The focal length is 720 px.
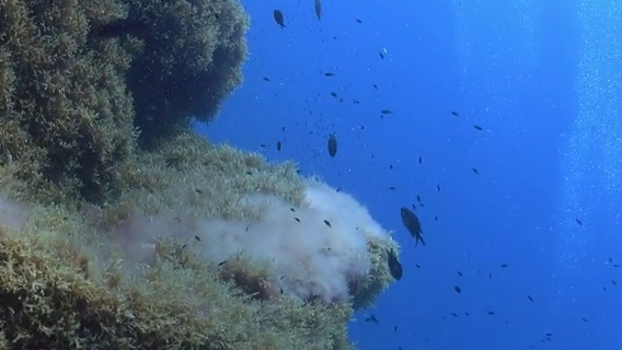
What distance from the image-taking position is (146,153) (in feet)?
30.7

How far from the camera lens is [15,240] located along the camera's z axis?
3.93 metres

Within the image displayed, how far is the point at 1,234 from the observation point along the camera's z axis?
152 inches

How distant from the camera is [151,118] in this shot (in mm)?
9921

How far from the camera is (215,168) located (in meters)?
9.44

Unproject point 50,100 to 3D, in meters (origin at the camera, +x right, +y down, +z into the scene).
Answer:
(-2.43, -0.70, 6.44)

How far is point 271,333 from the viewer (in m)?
5.94

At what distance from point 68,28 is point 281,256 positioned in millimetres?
3243

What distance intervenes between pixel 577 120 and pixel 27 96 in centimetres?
7962

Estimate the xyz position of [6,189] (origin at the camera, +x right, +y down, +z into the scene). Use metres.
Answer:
(-2.20, 0.11, 4.96)

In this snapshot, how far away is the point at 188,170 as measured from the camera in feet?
30.1

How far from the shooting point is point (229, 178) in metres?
8.96

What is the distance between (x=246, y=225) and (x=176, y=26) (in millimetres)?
2964

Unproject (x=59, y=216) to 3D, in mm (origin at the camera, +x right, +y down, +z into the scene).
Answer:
(-1857, 307, 5143)

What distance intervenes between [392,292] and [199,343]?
5807 centimetres

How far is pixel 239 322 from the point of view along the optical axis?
5.43 m
